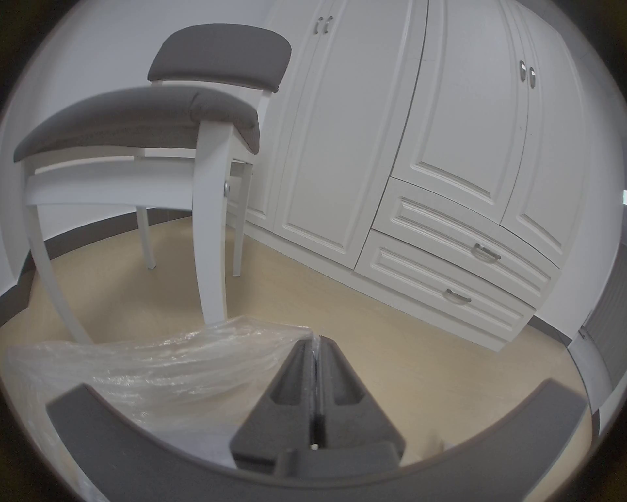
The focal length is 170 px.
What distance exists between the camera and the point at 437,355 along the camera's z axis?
43.4cm

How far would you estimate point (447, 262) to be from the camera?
0.477 m

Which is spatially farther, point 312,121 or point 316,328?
point 312,121

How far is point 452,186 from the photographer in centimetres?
40.6

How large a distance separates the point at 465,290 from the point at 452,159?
440 millimetres

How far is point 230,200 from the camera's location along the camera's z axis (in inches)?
32.94

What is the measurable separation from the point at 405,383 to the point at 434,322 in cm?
33.2

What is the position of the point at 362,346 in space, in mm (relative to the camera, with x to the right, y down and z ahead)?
(141, 273, 440)

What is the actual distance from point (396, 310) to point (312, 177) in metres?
0.612

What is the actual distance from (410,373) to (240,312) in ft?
1.685

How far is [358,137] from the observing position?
0.488m

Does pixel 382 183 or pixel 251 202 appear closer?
pixel 382 183

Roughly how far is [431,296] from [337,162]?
589mm

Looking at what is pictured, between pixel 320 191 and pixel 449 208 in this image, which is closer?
pixel 449 208

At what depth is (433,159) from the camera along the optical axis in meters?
0.409

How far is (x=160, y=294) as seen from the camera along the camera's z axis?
1.281 feet

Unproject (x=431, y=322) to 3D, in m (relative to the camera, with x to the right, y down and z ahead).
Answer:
(0.474, 0.286, 0.568)

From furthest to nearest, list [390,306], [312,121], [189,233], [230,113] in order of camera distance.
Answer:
[189,233] > [390,306] > [312,121] > [230,113]

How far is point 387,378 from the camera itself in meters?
0.354

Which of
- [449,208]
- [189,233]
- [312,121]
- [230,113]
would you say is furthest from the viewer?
[189,233]

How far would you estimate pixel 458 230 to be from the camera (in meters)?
0.432

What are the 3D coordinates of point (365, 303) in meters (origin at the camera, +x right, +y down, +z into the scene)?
(0.199, 0.199, 0.621)

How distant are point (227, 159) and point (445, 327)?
32.60 inches
